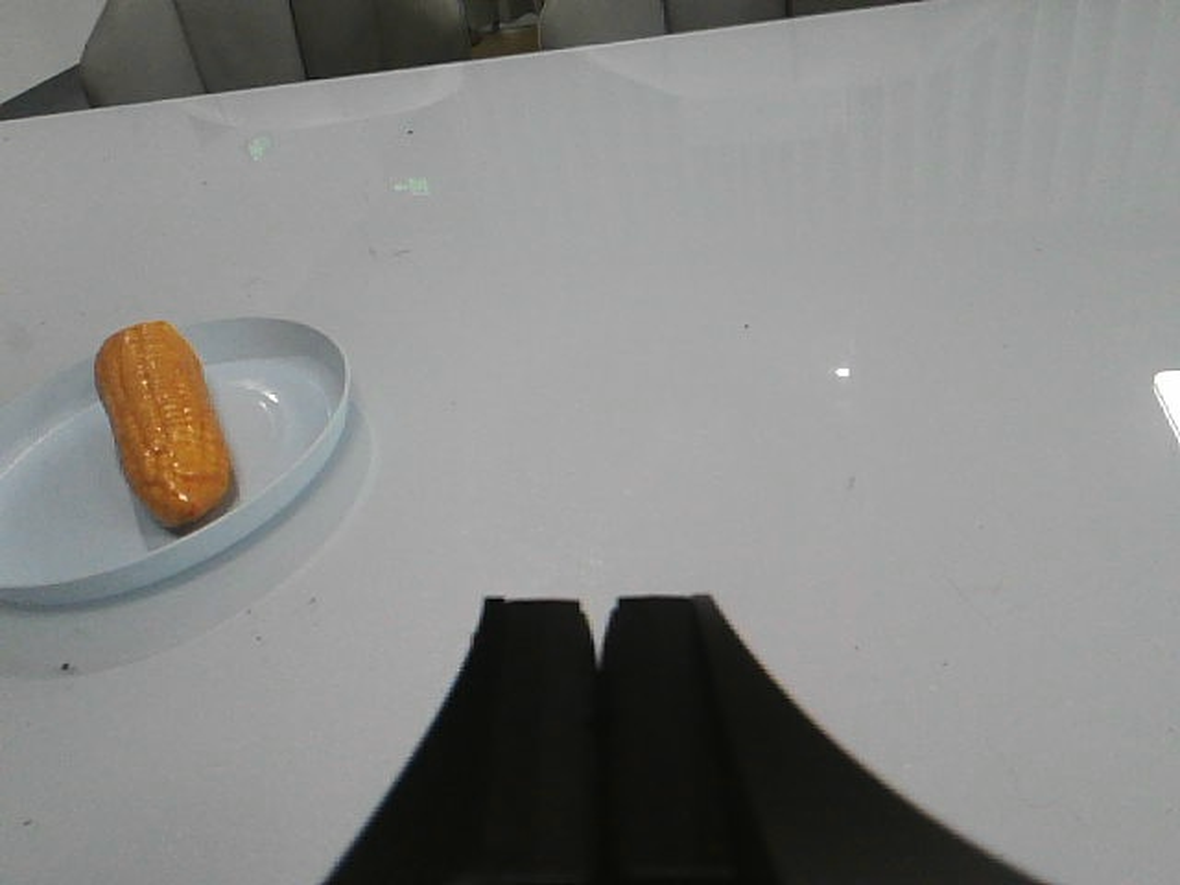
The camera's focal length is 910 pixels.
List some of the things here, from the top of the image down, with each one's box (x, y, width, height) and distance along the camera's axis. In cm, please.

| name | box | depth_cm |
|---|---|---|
| gray chair | [79, 0, 391, 105] | 109.3 |
| light blue plate | [0, 317, 350, 288] | 38.2 |
| orange corn cob | [94, 321, 138, 206] | 36.0 |

